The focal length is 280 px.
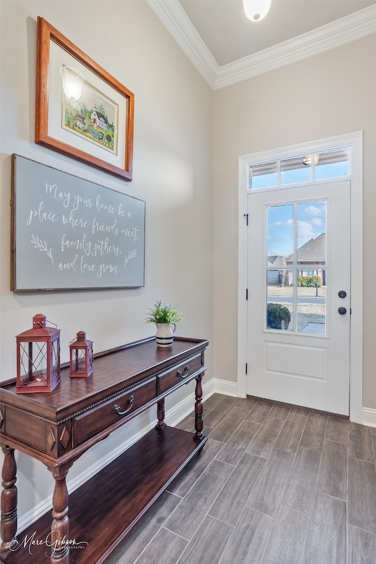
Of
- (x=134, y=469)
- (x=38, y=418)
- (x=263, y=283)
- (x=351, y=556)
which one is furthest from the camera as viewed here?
(x=263, y=283)

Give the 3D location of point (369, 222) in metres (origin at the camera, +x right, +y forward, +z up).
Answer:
(1.51, 2.36, 0.50)

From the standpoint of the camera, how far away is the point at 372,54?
2.36m

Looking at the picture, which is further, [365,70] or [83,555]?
[365,70]

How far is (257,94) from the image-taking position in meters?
2.84

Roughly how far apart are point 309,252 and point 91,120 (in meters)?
2.03

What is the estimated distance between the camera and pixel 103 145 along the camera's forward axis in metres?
1.68

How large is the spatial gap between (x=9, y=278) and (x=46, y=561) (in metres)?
1.15

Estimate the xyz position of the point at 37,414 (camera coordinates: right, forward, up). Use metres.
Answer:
(-0.53, 1.01, -0.47)

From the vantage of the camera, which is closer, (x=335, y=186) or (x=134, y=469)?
(x=134, y=469)

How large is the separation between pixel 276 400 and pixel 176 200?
209cm

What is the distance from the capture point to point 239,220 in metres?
2.91

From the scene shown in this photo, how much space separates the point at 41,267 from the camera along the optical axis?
1.33 m

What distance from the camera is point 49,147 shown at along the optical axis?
4.52 ft

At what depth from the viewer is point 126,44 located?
6.12 ft

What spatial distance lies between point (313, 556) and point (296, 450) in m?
0.80

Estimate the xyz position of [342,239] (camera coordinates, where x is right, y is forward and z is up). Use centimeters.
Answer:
(134, 247, 37)

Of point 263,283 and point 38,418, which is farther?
point 263,283

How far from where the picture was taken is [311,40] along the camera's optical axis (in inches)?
99.5

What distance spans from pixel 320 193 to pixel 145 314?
1.88 m

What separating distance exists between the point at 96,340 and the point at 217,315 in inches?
64.5

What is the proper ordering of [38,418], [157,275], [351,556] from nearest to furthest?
1. [38,418]
2. [351,556]
3. [157,275]

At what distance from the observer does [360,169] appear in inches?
94.0
